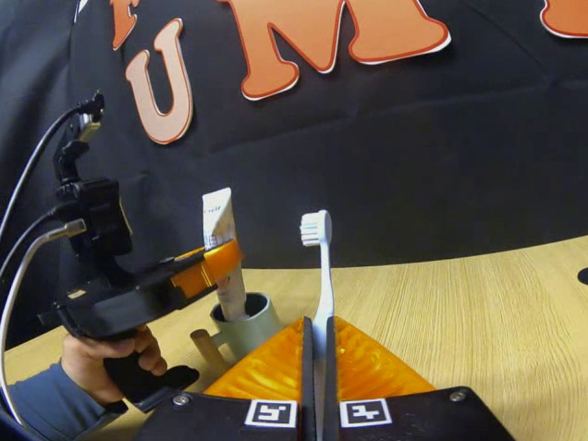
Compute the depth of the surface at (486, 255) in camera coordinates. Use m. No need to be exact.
It's 0.42m away.
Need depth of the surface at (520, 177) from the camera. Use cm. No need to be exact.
It's 34cm away.
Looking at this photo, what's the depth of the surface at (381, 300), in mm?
About 411mm from the camera.
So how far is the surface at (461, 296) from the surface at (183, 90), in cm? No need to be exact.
About 67cm apart.
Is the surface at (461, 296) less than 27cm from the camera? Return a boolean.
False
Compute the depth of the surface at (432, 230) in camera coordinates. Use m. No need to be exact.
Looks like 0.45m.
